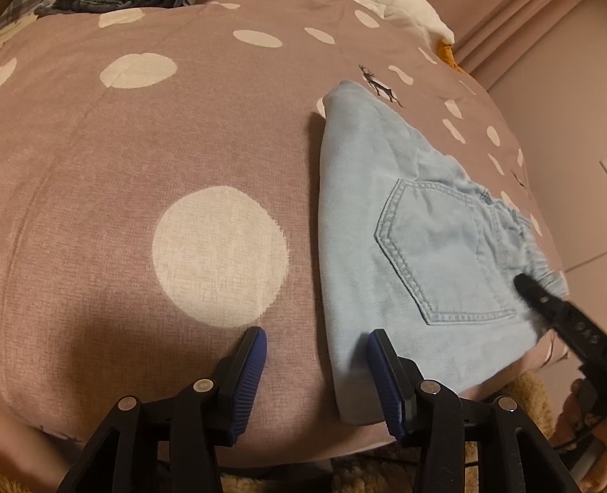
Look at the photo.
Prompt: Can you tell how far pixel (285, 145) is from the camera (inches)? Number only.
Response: 7.2

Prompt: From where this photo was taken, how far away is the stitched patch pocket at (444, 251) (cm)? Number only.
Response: 15.9

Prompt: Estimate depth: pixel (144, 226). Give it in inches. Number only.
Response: 4.3

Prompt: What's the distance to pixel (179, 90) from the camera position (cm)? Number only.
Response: 16.5

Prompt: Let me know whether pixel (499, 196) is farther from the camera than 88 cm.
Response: no

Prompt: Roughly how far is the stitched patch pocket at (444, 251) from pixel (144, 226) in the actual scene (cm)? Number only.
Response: 17.2

